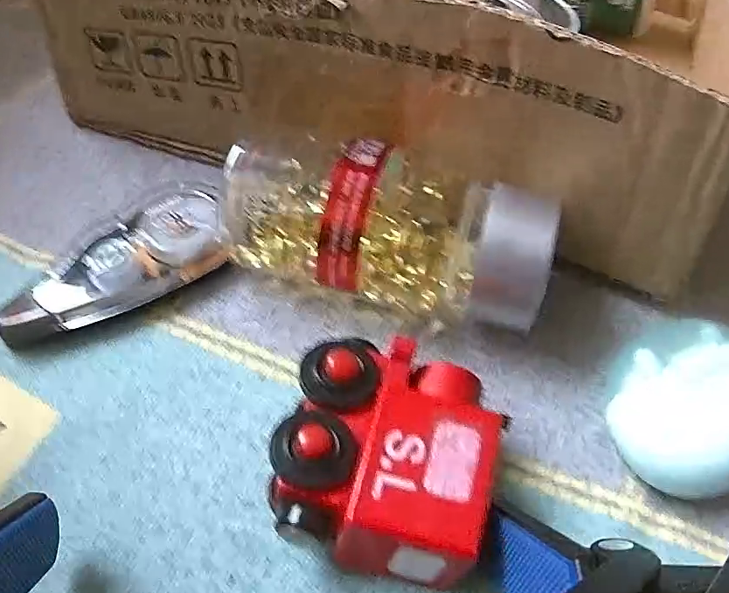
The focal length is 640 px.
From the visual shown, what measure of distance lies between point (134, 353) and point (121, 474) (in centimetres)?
3.9

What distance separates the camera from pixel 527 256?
16.2 centimetres

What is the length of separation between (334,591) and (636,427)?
86 millimetres

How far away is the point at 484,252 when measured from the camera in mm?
163

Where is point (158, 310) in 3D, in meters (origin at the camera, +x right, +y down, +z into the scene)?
(-0.063, 0.004, 0.192)

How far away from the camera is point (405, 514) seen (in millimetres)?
125

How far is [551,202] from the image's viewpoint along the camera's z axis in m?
0.170

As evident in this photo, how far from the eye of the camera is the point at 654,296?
194 millimetres

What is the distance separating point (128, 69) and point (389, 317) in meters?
0.131

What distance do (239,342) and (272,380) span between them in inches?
0.66

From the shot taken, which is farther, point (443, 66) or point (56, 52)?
point (56, 52)

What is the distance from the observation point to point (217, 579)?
0.462ft

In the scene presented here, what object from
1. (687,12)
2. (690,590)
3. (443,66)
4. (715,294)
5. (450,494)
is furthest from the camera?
(687,12)

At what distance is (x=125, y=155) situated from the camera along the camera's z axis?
24.2 centimetres

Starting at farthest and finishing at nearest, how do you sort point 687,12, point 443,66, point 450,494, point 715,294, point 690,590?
point 687,12, point 715,294, point 443,66, point 450,494, point 690,590

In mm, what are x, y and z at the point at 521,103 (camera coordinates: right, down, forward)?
(44, -52, 169)

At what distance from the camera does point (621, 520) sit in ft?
0.506

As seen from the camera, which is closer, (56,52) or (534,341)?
(534,341)

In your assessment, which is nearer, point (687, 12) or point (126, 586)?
point (126, 586)

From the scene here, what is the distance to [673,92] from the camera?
146mm

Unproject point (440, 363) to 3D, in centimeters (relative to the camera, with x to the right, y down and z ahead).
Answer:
(1.8, 1.6, 15.3)

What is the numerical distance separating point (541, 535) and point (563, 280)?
11.1 cm
